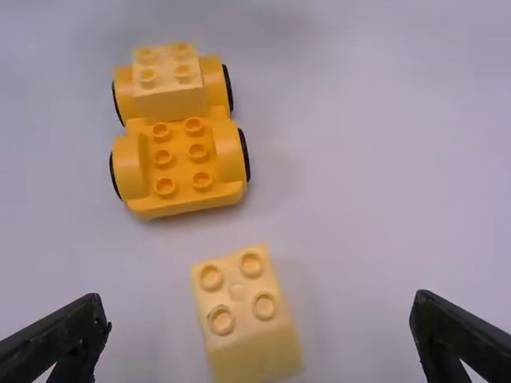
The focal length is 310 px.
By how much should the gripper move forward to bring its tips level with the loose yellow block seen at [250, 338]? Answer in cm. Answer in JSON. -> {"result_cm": 0.6}
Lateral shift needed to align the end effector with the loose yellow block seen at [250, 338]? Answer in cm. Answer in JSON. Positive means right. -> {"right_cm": -0.3}
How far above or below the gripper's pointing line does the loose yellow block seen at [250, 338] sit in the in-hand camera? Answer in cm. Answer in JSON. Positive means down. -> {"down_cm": 2.0}
